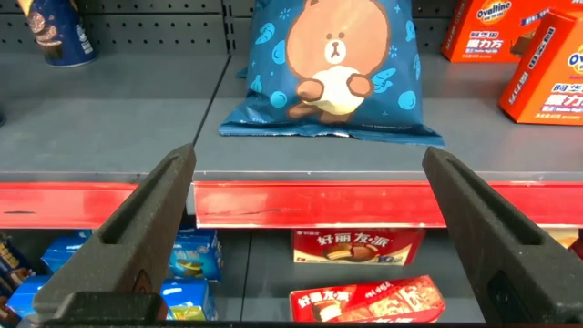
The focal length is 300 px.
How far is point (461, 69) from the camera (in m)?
0.427
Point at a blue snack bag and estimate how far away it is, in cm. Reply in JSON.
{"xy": [332, 68], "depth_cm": 25.5}
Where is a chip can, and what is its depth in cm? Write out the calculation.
Pixel: (59, 32)
Edge pixels: (35, 39), (79, 18)
Apparent size = sqrt((79 - 35)^2 + (39 - 18)^2) = 49 px
Actual size: about 6.1 cm
Distance = focal length * actual size / apparent size = 300 * 6.1 / 49 = 37.3 cm
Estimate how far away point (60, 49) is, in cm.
40.4
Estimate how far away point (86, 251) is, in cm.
7.3
